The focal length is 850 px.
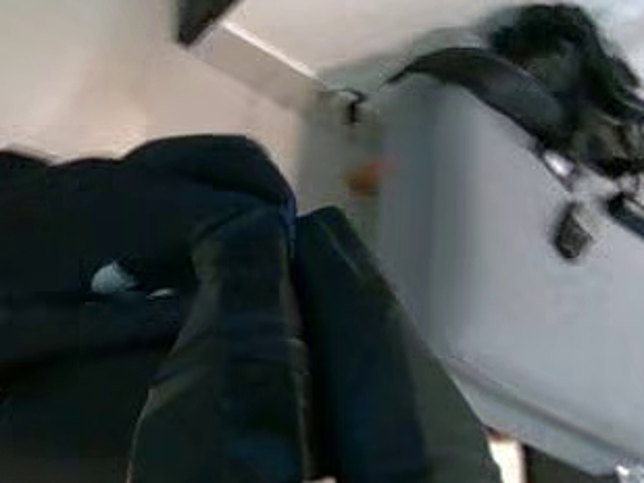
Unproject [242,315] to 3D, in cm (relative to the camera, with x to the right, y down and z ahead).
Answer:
(-0.7, 0.7, 7.9)

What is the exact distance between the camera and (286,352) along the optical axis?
76 millimetres

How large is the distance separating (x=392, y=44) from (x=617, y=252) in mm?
417

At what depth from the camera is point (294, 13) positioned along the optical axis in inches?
47.31

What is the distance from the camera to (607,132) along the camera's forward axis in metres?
1.11

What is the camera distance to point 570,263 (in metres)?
1.07

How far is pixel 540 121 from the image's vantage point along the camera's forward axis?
1105mm

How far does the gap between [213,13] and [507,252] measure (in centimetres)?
54.7

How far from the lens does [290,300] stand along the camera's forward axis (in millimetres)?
84

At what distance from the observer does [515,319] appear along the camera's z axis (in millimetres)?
986

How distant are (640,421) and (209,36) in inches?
30.32

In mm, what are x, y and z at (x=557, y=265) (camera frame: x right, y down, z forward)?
(281, 24, 1063)

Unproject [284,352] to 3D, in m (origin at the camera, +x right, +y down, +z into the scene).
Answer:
(-0.003, 0.010, 0.076)

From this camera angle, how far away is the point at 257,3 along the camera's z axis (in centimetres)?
119.2

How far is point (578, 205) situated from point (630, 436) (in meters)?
0.28

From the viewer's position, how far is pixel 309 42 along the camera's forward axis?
4.077 ft
